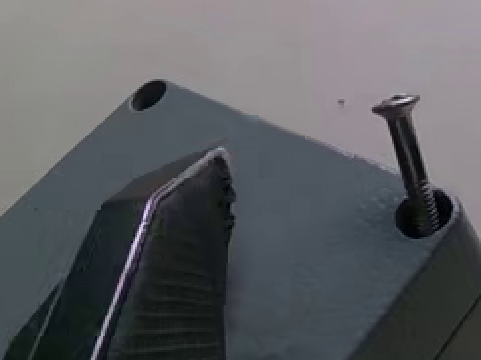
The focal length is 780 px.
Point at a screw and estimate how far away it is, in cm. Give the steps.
Pixel: (396, 109)
Endpoints: (393, 95), (439, 226)
Size in the image = sqrt((439 - 393)**2 + (226 - 95)**2) = 139 px
Actual size ~ 1.8 cm
Depth = focal length * actual size / size in the image = 780 * 1.8 / 139 = 10.1 cm
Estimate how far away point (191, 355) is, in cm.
8.4
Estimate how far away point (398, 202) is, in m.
0.10
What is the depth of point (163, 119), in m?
0.15
